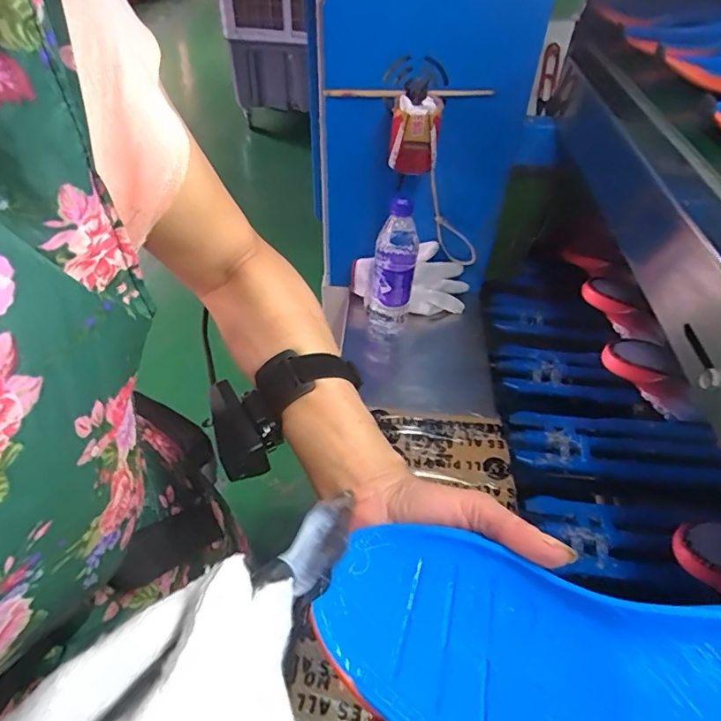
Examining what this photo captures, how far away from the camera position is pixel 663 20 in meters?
0.698

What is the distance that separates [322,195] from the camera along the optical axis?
2.745 feet

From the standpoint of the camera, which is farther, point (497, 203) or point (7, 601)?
point (497, 203)

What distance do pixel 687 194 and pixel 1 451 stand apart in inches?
19.32

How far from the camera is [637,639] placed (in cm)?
20.7

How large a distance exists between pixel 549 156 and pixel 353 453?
60.7 cm

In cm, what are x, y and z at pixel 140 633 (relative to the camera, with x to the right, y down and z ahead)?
(-8.1, 10.1, 19.1)

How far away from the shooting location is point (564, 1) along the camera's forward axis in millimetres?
619

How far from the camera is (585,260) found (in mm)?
869

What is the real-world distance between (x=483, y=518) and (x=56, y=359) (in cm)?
20.3

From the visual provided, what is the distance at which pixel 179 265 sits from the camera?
1.116ft

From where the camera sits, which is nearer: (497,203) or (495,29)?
(495,29)

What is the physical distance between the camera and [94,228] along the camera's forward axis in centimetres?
19.0

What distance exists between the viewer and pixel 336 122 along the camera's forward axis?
74.1 centimetres

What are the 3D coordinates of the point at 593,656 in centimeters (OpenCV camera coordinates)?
(9.4, 12.0, 21.4)

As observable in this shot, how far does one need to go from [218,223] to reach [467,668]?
0.289 meters

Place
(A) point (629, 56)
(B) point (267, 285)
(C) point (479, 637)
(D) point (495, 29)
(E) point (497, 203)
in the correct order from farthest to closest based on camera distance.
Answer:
1. (E) point (497, 203)
2. (D) point (495, 29)
3. (A) point (629, 56)
4. (B) point (267, 285)
5. (C) point (479, 637)

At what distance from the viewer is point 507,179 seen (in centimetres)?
79.2

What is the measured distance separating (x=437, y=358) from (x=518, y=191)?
11.64 inches

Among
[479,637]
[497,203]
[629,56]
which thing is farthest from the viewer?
[497,203]

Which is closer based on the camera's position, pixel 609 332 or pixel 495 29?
pixel 495 29

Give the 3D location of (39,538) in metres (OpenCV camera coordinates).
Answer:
(-0.117, 0.065, 0.185)

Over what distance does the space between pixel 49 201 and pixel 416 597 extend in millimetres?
233
